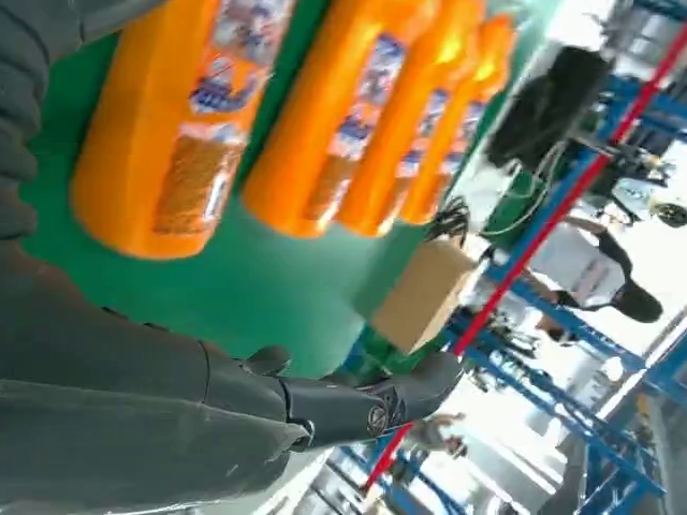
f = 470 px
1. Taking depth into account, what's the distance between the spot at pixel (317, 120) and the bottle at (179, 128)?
13.4 centimetres.
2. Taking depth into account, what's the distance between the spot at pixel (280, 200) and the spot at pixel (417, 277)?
63.6 centimetres.
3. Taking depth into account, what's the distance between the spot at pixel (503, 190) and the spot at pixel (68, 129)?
121.9 centimetres.
